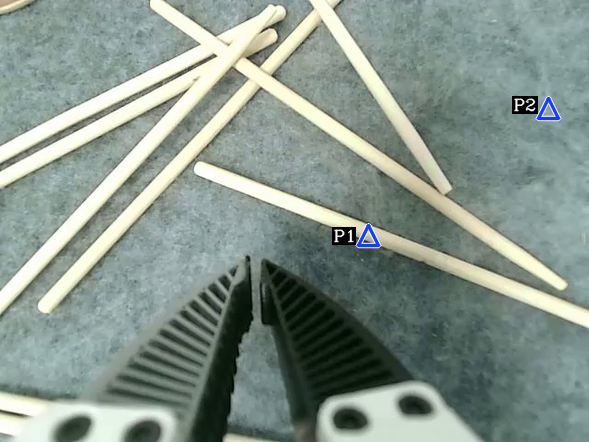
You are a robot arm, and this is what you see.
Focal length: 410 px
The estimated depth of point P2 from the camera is 163 millimetres.
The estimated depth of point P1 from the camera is 152 millimetres.
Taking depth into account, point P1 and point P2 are 88 millimetres apart.
